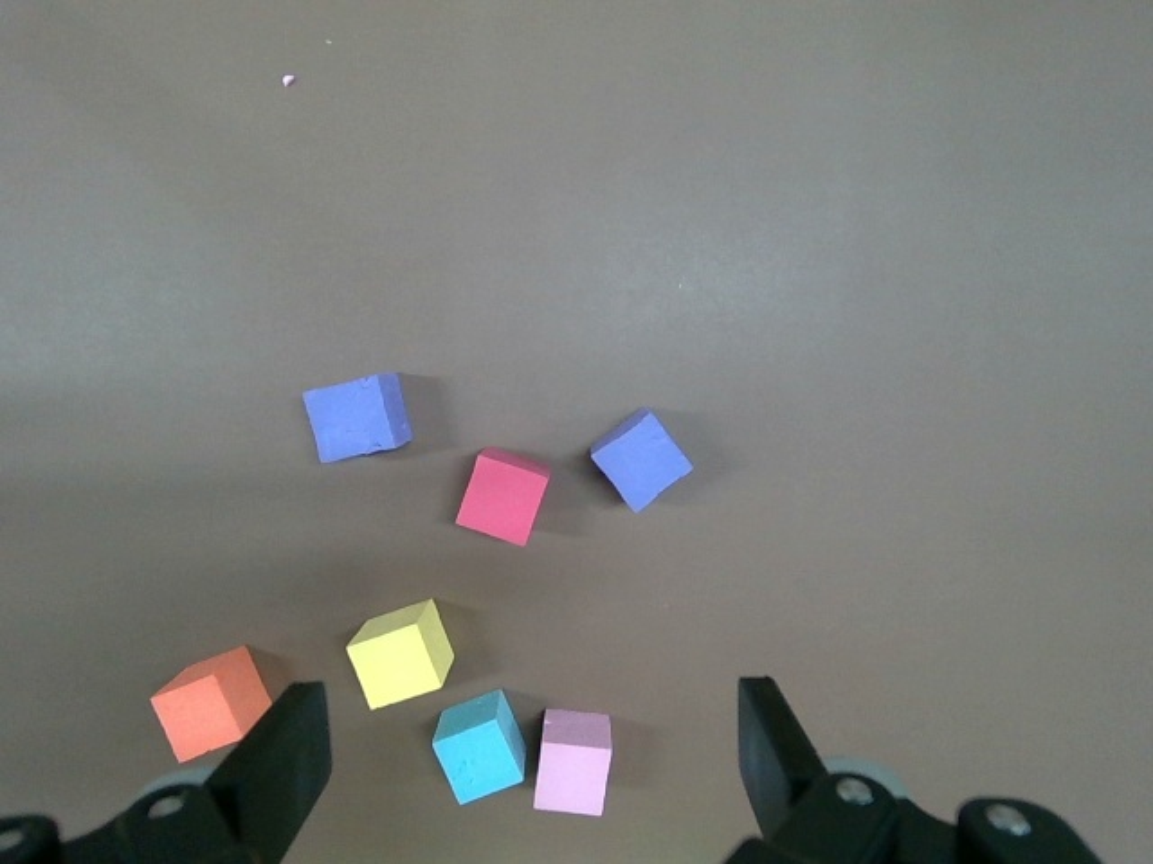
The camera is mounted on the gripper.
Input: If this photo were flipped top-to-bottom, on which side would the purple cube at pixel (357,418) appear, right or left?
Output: left
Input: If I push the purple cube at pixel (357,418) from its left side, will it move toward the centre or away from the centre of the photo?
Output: toward the centre
